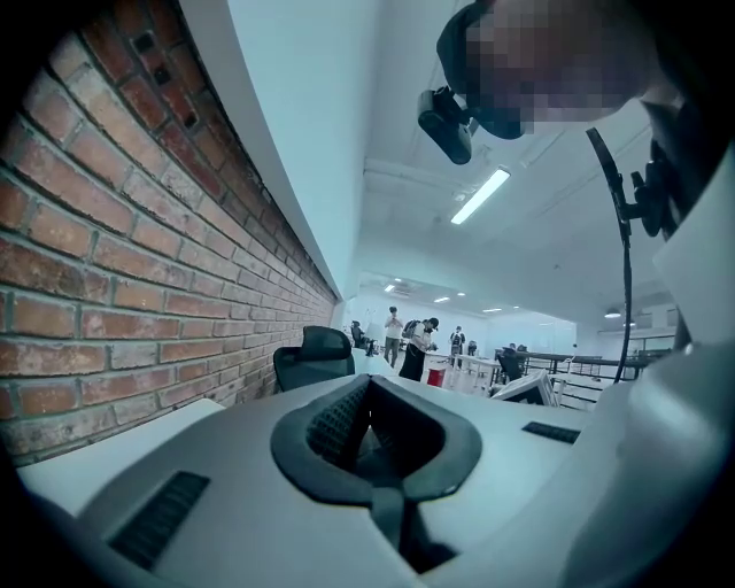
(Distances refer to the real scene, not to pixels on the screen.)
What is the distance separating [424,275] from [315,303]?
7.661 feet

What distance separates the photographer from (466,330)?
13.860 feet

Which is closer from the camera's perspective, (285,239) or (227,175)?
(227,175)

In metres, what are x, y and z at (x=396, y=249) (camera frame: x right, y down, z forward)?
(0.551, -0.838, 3.276)

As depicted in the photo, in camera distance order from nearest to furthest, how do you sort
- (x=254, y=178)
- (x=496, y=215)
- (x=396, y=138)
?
(x=254, y=178) < (x=396, y=138) < (x=496, y=215)

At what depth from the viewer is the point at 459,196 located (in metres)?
1.869

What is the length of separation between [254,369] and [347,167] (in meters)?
1.326

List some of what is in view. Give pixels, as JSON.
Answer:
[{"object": "thin black strap", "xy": [396, 523]}]

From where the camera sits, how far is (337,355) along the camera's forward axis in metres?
0.927

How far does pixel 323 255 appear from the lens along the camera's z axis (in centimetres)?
103.4

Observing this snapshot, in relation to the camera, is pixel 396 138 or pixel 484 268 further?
pixel 484 268

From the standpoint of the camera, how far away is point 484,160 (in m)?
1.326

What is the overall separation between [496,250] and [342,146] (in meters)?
3.846

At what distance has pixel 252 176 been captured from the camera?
0.421 meters

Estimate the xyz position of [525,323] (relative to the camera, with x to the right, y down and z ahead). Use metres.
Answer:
(4.497, 0.868, 3.937)

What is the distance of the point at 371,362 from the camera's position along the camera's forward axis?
5.104ft

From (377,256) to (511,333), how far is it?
4294mm

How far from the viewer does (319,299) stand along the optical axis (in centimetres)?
179.9
